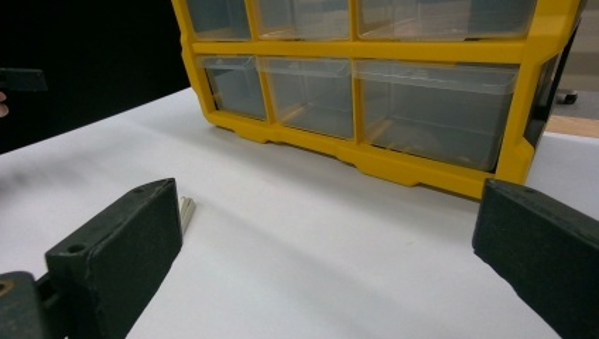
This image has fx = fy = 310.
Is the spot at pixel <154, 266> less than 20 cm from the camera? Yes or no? yes
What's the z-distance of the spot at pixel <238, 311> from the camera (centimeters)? Estimated at 18.9 cm.
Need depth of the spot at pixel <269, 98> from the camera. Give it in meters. Depth: 0.355 m.
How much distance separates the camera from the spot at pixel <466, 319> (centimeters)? About 16.3 cm from the camera.
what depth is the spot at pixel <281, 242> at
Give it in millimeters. About 235 mm from the camera.
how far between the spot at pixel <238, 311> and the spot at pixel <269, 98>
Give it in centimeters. roughly 23.8 cm
